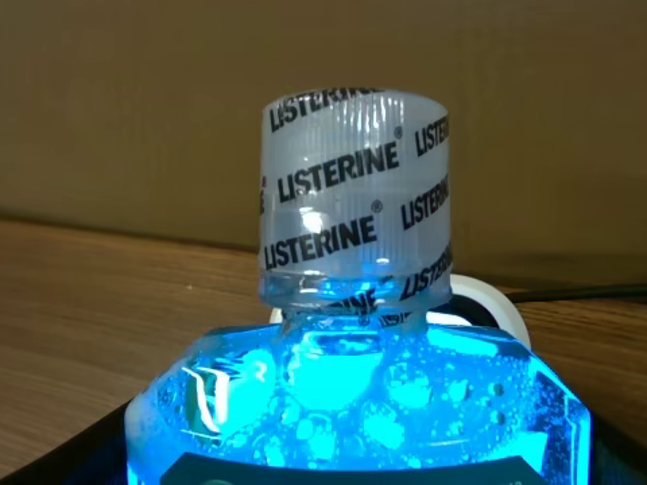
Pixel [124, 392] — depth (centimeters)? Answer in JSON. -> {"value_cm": 26.8}
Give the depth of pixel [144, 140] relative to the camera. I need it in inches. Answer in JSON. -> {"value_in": 11.1}
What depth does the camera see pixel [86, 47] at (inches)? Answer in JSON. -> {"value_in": 9.3}
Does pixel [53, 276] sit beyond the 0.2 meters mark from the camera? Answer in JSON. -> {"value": true}
